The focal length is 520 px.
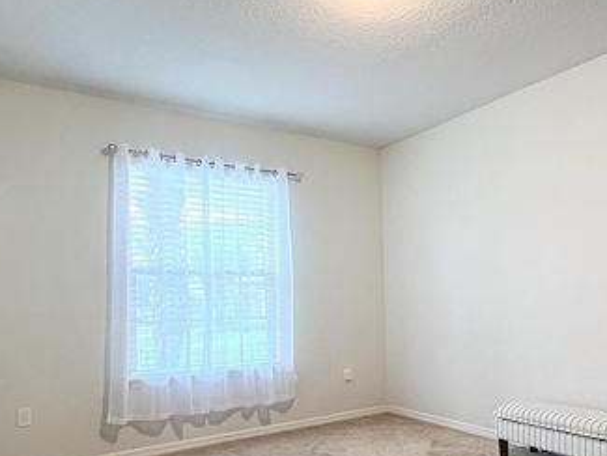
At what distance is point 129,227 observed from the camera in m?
3.91

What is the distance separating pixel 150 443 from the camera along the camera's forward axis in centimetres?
379

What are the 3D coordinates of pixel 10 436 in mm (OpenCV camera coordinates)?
(-1858, 1356, 3412)

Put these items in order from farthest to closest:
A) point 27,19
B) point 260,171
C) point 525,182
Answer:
point 260,171 > point 525,182 > point 27,19

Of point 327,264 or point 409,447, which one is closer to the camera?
point 409,447

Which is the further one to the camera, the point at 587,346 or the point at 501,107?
the point at 501,107

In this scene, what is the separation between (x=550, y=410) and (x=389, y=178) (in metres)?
2.71

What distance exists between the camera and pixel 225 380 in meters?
4.08

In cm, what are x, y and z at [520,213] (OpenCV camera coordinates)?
(160, -9, 374)

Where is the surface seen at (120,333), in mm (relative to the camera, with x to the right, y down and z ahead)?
(-1261, 767, 3759)

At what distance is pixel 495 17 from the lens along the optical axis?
289cm

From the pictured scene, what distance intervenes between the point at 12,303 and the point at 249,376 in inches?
67.2

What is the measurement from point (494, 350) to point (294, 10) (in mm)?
2698

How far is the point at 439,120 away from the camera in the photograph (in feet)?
14.7

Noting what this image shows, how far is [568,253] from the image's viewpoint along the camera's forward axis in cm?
335

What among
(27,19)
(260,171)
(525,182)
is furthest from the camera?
(260,171)

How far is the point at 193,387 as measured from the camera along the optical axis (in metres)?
3.95

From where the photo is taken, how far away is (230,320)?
417 cm

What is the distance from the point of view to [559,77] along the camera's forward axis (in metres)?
3.55

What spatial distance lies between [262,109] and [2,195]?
1865 millimetres

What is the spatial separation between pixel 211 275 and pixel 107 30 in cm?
176

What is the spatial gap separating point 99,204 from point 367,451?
8.48 ft

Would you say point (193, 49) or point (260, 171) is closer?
point (193, 49)
